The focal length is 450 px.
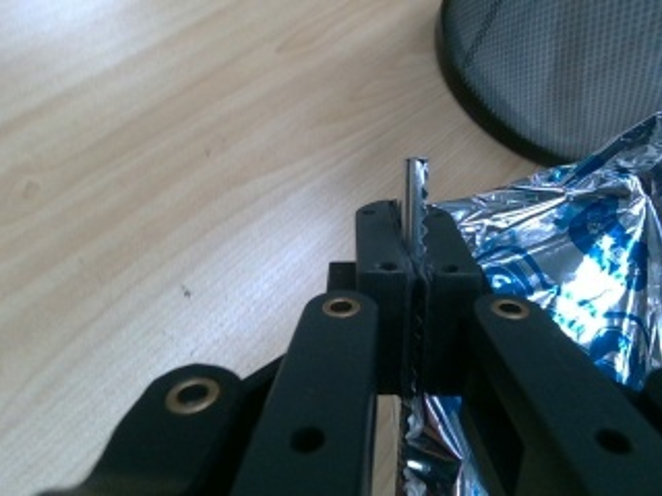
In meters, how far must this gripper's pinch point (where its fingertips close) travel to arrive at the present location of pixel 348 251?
0.133

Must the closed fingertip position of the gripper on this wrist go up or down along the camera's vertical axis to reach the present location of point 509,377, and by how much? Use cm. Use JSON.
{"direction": "down", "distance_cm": 2.3}

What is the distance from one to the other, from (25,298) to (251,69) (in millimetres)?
170

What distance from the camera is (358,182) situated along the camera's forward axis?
0.838 feet

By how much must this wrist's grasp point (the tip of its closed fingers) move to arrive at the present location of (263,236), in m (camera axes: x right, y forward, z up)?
(-0.048, 0.128, 0.001)

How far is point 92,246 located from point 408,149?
0.579 feet

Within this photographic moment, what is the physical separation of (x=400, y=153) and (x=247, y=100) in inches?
3.74

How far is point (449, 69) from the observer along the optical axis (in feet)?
0.983

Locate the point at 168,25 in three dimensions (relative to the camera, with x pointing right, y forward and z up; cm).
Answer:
(-9.8, 28.0, 13.5)

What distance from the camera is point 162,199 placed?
0.236m

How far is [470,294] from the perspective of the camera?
82 millimetres

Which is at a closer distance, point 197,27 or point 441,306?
point 441,306

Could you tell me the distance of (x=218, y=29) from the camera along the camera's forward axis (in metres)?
0.284

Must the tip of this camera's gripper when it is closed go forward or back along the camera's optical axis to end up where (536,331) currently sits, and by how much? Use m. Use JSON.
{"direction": "back", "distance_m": 0.038}

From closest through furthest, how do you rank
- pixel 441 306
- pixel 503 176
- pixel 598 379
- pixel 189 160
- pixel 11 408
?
1. pixel 598 379
2. pixel 441 306
3. pixel 11 408
4. pixel 189 160
5. pixel 503 176

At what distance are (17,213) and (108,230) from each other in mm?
41

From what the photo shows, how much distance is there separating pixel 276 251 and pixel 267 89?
0.342 feet

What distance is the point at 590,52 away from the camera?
8.12 inches

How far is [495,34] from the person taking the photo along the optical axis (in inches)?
9.66

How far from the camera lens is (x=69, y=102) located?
0.250 metres

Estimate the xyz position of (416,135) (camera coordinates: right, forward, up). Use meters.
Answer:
(0.053, 0.274, 0.070)

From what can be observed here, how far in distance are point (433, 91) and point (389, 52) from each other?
0.041m

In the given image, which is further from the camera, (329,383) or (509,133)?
(509,133)

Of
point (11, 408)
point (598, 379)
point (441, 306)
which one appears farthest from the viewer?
point (11, 408)

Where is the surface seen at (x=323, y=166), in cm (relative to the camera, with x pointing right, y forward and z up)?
(-0.4, 25.7, 4.6)

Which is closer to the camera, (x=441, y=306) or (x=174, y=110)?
(x=441, y=306)

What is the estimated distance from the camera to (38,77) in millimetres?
254
